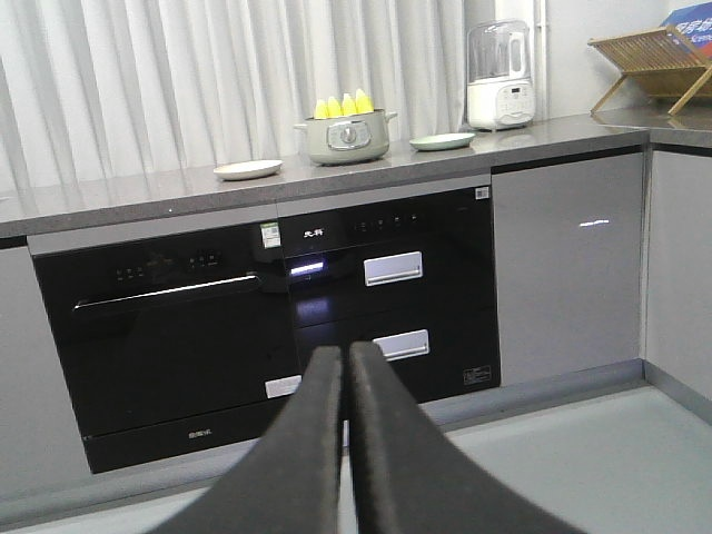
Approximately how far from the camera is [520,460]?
1512mm

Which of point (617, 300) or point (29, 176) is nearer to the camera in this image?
point (617, 300)

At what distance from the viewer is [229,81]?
1911 millimetres

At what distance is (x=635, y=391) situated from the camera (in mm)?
1747

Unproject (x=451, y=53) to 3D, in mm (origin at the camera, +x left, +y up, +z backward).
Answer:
(-392, 696, -2028)

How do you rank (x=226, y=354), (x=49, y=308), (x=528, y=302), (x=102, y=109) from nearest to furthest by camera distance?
1. (x=49, y=308)
2. (x=226, y=354)
3. (x=528, y=302)
4. (x=102, y=109)

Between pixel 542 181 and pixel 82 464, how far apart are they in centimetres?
146.2

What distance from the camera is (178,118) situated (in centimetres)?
191.1

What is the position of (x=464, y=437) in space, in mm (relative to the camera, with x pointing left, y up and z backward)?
(-354, -572, -1633)

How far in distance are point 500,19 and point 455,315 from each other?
3.794ft

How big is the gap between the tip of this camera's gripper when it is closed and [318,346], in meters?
1.421

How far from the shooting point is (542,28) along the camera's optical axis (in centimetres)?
205.7

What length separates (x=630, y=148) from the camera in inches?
61.34

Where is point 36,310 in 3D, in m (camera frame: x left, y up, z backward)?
(0.748, -0.163, -1.349)

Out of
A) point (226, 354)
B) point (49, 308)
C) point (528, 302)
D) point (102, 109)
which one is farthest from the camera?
point (102, 109)

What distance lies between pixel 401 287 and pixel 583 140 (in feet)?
2.097

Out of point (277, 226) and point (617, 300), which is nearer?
point (277, 226)

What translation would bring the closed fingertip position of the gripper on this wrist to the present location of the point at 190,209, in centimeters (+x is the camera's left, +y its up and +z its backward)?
(38.0, 11.4, -124.6)

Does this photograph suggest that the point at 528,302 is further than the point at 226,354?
Yes

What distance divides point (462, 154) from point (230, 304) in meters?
0.741

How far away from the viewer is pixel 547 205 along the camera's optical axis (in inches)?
61.27

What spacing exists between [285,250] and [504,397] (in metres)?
0.839

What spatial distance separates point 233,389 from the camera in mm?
1513

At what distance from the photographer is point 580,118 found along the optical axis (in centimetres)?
203.3

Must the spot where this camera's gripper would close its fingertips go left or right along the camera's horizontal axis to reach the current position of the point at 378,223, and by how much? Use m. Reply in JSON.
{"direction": "right", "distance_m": 0.093}

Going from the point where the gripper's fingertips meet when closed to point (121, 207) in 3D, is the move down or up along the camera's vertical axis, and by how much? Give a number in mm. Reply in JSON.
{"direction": "up", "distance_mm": 118}

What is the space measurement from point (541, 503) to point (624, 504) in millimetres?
188
